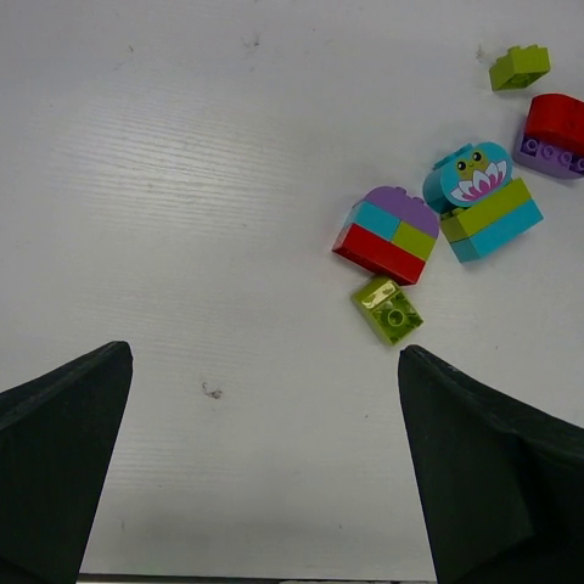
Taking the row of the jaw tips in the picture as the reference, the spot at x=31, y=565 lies below it.
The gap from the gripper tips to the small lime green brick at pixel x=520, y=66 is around 13.8 in.
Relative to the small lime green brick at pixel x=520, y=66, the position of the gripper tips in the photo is lower.
